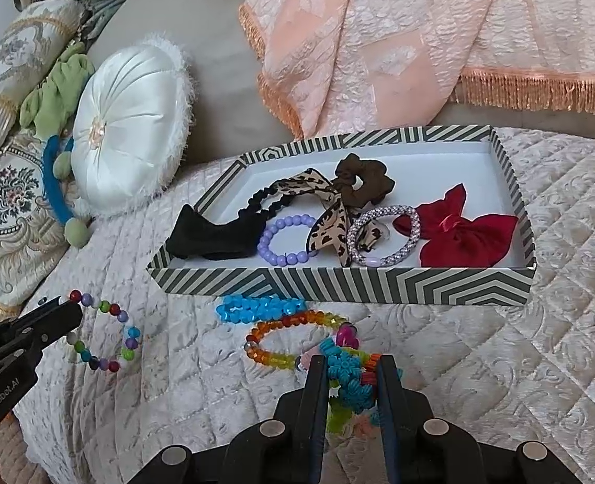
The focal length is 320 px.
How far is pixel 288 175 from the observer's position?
0.418m

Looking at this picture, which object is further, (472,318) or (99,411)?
(99,411)

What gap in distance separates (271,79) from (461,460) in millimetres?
518

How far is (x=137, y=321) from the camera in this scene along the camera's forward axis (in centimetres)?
30.2

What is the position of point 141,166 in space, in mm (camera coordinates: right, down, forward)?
(-287, -143, 532)

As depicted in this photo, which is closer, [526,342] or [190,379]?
[526,342]

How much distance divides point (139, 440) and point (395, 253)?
240mm

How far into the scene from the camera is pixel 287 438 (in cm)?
7.2

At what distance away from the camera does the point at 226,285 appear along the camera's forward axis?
10.21 inches

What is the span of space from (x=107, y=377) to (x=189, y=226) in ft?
0.557

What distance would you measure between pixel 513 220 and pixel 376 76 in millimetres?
321

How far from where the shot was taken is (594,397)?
4.06 inches

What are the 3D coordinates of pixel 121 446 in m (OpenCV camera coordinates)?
(-0.143, 0.147, 0.185)

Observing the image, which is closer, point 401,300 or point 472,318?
point 472,318

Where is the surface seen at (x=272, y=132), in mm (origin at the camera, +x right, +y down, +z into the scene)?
(-51, -207, 589)

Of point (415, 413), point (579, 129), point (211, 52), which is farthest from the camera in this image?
point (211, 52)

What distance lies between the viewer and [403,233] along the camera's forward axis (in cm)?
25.7

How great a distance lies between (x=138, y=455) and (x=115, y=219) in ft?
1.754

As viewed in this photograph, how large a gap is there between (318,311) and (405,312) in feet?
0.196

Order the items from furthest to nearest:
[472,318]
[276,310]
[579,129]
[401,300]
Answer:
[579,129], [276,310], [401,300], [472,318]

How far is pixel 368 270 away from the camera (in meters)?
0.192

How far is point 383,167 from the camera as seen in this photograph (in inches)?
11.58

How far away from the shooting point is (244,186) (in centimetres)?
44.1
